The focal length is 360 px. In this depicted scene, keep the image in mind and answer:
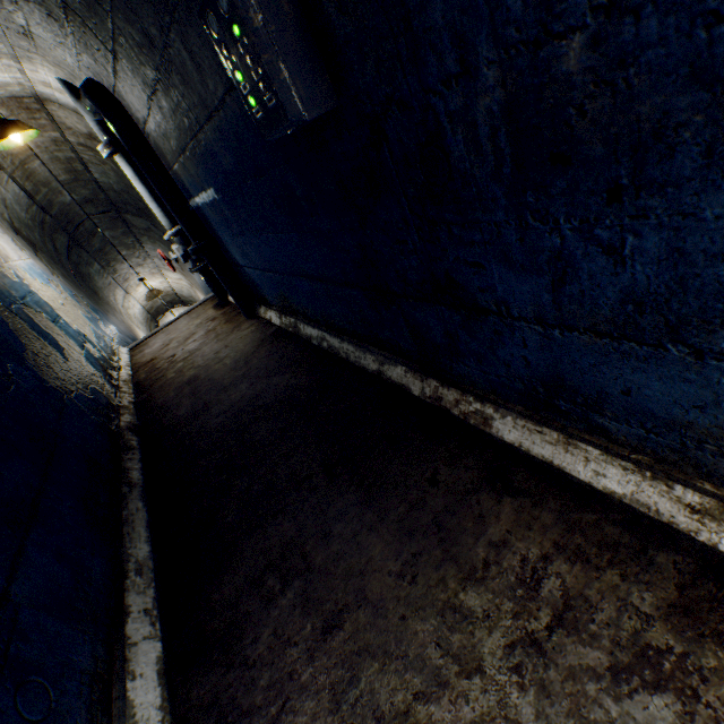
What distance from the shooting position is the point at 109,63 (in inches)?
104

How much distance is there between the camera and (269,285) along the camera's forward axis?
10.6ft

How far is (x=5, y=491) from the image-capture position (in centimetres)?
144

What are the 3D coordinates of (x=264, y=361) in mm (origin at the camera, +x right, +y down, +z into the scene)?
(-854, -5, 3160)

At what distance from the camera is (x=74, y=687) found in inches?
43.8

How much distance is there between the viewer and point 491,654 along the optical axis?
102 centimetres

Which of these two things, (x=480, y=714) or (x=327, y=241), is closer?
(x=480, y=714)

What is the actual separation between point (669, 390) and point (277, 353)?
8.96ft

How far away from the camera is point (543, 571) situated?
1117 millimetres

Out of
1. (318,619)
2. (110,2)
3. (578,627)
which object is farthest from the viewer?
(110,2)

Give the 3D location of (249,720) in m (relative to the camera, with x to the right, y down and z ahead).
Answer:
(-0.35, 1.13, 1.14)

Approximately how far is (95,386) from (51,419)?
1234 millimetres

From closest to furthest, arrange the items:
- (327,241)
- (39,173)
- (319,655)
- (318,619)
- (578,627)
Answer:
(578,627)
(319,655)
(318,619)
(327,241)
(39,173)

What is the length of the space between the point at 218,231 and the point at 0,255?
226cm

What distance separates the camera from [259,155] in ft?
5.82

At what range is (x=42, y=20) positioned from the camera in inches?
104

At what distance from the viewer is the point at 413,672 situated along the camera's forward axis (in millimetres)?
1061

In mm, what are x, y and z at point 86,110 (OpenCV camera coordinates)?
(-2669, -2439, 3508)

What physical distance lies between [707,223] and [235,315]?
14.9ft

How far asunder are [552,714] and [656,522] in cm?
60

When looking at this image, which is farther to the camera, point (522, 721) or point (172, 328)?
point (172, 328)

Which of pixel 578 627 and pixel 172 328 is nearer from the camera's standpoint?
pixel 578 627

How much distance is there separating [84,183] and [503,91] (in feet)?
23.0
